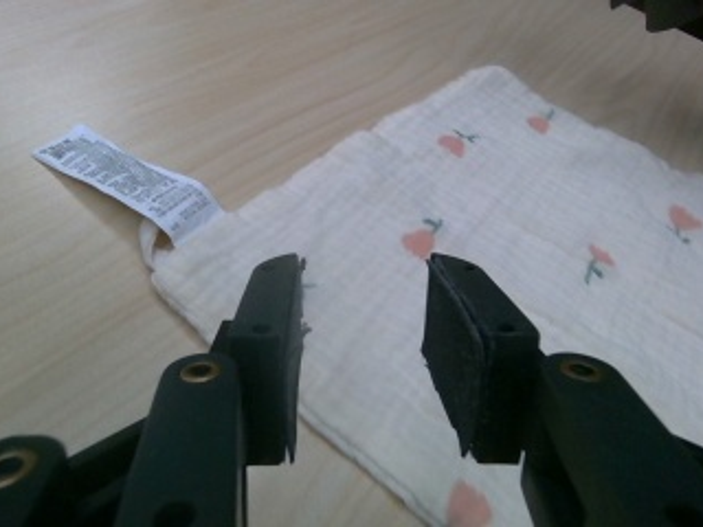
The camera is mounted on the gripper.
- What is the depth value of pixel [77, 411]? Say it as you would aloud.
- fourteen centimetres
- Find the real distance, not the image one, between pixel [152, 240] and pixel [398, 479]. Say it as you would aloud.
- thirteen centimetres
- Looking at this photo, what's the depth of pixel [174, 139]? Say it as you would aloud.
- twenty-three centimetres
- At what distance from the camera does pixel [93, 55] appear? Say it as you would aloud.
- twenty-five centimetres
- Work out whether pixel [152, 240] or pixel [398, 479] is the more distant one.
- pixel [152, 240]
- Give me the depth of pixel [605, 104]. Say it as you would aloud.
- thirty-four centimetres
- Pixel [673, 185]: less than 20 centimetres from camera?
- no
